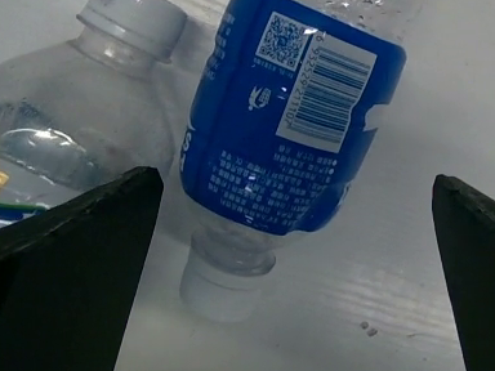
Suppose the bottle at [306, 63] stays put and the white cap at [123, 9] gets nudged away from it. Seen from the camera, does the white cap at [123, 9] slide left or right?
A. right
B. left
B
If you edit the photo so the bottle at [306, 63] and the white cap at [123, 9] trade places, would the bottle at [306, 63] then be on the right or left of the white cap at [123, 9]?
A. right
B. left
B
